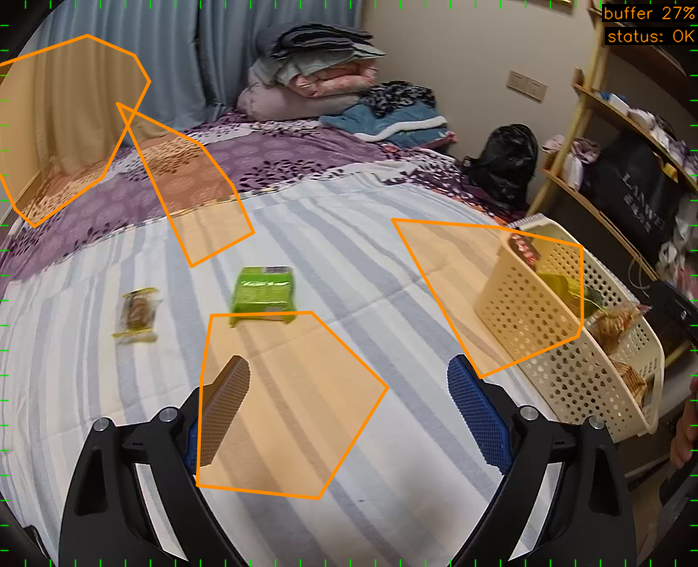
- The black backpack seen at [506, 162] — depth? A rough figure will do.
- The depth is 73 cm.
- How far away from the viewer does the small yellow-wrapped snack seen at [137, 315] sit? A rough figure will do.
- 23 cm from the camera.
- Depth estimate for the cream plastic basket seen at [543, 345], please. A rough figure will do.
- Approximately 22 cm.
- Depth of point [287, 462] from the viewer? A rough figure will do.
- Approximately 18 cm.
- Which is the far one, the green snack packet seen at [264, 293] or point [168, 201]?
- The farther one is point [168, 201].
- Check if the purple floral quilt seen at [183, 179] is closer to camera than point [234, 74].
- Yes.
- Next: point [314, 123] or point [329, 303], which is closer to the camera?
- Looks like point [329, 303].
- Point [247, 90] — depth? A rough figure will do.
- Around 107 cm.
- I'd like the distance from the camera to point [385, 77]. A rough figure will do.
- Depth: 119 cm.
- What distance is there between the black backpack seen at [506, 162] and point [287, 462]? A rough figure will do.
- Best guess: 99 cm.
